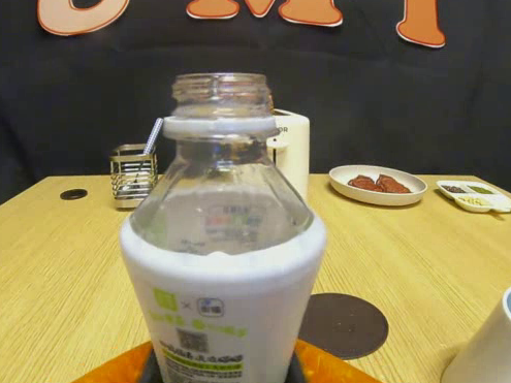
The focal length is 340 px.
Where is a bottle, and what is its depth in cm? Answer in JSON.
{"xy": [223, 234], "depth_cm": 8.2}
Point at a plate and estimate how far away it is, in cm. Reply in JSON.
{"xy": [379, 198], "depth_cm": 51.8}
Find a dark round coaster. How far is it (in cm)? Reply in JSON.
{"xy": [343, 327], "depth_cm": 25.1}
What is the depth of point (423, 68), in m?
0.69
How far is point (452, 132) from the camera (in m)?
0.76
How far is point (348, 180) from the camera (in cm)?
64.1
